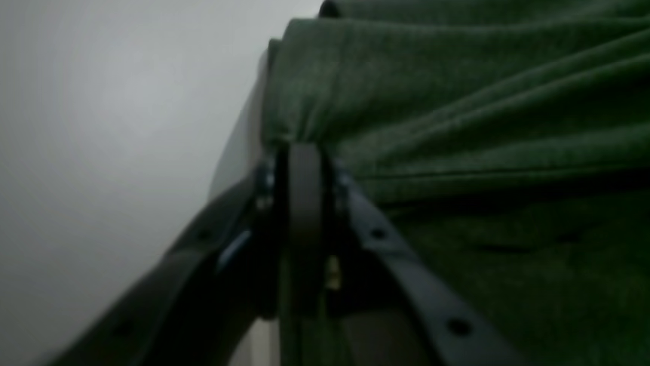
the spot at (114, 1) distance from viewpoint: 17 cm
range to the spot at (401, 123): 16 cm
estimated 3D distance, the spot at (401, 123) to the spot at (306, 193): 8 cm
measured distance the spot at (114, 1) to the spot at (530, 23): 18 cm
the spot at (306, 193) depth: 10 cm
